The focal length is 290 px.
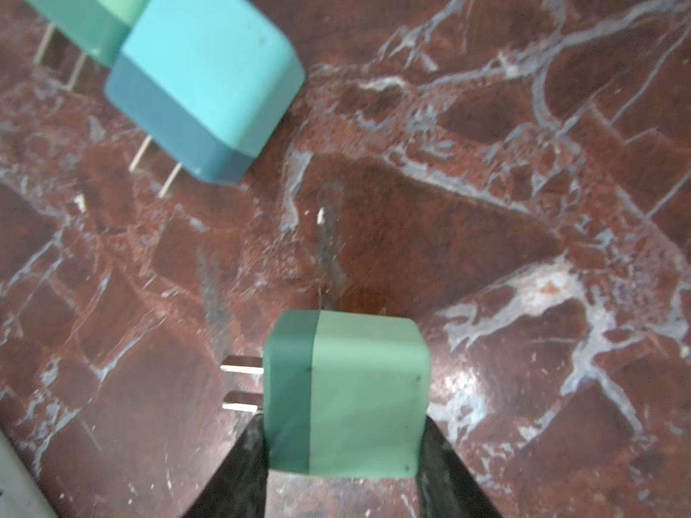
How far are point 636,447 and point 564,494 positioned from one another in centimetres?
3.4

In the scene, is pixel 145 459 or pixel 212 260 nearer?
pixel 212 260

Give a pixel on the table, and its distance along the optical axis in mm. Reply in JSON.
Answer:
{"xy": [518, 201], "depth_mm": 106}

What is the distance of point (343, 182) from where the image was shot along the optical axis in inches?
4.33

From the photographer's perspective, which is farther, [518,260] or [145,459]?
[145,459]

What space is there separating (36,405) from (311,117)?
190 millimetres

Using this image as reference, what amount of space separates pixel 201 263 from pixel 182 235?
0.013m

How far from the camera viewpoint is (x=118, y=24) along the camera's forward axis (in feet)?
0.271

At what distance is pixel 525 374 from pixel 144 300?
162 millimetres

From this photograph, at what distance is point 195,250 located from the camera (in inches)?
4.73

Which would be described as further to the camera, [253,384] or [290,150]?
[253,384]

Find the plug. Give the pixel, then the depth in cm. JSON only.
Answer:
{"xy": [345, 393], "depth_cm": 7.9}

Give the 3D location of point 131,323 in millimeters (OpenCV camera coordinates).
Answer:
(-97, 27, 129)

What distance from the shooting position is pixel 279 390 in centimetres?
7.9

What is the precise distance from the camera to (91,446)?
5.70 inches

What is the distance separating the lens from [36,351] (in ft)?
0.449

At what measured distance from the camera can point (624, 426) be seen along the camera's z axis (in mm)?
118

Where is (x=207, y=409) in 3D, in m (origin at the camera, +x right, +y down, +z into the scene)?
(-0.064, 0.066, 0.134)

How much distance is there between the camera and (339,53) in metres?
0.102
